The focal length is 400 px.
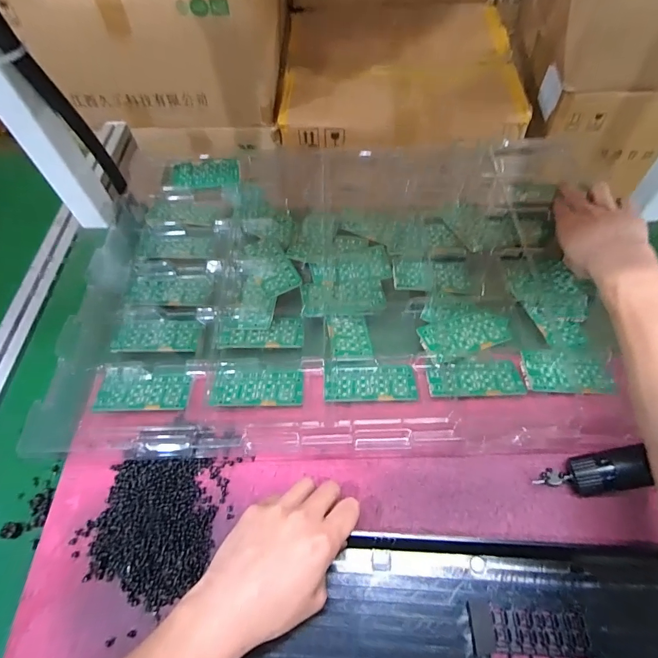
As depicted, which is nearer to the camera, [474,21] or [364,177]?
[364,177]

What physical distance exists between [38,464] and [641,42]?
3.798 feet

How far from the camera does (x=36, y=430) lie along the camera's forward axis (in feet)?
1.252

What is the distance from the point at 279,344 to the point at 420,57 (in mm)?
968

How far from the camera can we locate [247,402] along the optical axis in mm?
400

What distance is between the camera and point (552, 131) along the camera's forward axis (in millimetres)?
925

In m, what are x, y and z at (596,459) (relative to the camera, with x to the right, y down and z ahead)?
(0.232, 0.113, 0.337)

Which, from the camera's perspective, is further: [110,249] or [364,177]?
[364,177]

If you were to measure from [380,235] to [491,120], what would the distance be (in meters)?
0.579

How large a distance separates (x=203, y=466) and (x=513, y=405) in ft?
1.011

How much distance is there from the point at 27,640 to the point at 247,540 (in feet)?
0.694

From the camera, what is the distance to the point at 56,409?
1.317 ft

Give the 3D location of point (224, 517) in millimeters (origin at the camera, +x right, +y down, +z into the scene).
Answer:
(-95, 172, 356)

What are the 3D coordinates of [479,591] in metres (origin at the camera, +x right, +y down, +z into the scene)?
(0.122, 0.213, 0.311)

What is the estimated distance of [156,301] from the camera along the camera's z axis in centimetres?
48.5

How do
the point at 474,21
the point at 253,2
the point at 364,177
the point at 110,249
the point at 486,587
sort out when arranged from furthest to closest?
the point at 474,21, the point at 364,177, the point at 253,2, the point at 110,249, the point at 486,587

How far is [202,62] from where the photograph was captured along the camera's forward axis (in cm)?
81.4

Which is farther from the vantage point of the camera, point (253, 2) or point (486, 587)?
point (253, 2)

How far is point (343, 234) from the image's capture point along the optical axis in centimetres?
52.3

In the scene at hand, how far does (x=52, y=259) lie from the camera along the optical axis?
551 mm

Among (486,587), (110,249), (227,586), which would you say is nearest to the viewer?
(227,586)

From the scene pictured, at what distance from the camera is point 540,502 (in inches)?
13.81

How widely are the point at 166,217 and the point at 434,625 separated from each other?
54.7 cm
